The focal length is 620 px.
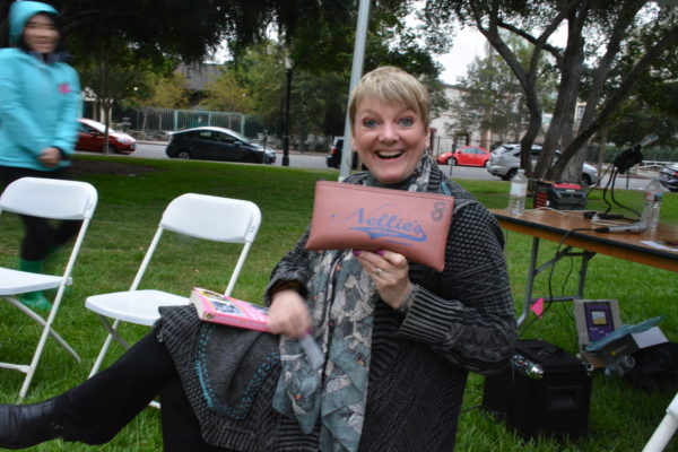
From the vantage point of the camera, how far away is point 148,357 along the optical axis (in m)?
1.61

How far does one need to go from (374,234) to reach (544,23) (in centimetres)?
1382

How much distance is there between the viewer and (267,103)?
4128 centimetres

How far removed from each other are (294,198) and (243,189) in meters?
1.39

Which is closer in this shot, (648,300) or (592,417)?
(592,417)

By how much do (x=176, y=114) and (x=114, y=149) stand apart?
1787cm

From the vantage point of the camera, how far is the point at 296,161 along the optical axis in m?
27.9

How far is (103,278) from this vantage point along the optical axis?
472 centimetres

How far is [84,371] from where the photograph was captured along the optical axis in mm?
3047

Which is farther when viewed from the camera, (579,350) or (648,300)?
(648,300)

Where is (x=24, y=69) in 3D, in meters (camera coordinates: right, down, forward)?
(-1.87, -0.93, 3.66)

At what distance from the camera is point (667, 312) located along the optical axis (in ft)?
15.6

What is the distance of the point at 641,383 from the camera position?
3277 mm

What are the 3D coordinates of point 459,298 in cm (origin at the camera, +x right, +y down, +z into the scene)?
(30, 18, 152)

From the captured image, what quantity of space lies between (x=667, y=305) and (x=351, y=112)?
4269 millimetres

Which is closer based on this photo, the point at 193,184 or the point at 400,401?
the point at 400,401

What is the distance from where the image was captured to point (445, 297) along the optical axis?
5.11 feet

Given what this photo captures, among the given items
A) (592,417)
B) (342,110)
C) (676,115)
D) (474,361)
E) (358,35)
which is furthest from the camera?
(342,110)

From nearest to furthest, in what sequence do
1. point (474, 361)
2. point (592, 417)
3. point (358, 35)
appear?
point (474, 361) < point (592, 417) < point (358, 35)

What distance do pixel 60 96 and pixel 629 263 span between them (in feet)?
19.9

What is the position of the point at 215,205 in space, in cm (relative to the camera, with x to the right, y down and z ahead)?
(-60, -10, 301)

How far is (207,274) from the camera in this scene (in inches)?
201

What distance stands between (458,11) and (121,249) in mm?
9955
